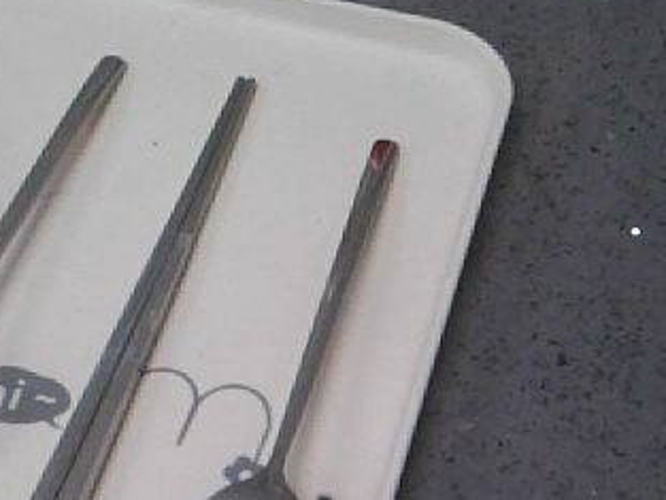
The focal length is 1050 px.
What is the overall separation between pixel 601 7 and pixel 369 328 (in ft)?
0.575

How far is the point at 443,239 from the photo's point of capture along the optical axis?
334 mm

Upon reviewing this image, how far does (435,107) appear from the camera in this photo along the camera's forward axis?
1.216 feet

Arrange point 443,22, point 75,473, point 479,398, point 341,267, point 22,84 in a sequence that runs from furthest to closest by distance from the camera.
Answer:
point 443,22
point 22,84
point 341,267
point 479,398
point 75,473

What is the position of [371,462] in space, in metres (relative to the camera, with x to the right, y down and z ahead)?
(0.011, 0.058, 0.284)

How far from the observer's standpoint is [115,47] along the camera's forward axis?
387 millimetres

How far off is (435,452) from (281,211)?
0.097 metres

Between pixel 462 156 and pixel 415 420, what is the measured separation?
111mm

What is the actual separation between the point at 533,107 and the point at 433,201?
2.35 inches

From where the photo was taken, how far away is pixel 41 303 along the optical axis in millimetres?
316

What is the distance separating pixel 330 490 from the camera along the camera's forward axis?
27.8cm

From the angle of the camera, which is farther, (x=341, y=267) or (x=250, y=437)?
(x=341, y=267)

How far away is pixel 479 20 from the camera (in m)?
0.403

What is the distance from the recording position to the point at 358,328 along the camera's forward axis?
312mm

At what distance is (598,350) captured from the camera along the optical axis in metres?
0.311

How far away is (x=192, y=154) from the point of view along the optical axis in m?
0.356

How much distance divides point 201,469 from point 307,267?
76 millimetres

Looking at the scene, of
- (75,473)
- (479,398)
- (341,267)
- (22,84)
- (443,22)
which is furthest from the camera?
(443,22)

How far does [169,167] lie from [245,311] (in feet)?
0.214

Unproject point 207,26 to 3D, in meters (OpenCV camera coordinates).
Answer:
(-0.047, -0.082, 0.394)

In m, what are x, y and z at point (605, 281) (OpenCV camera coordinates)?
(0.084, 0.010, 0.327)

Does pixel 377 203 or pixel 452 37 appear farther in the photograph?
pixel 452 37

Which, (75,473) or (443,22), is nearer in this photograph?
(75,473)
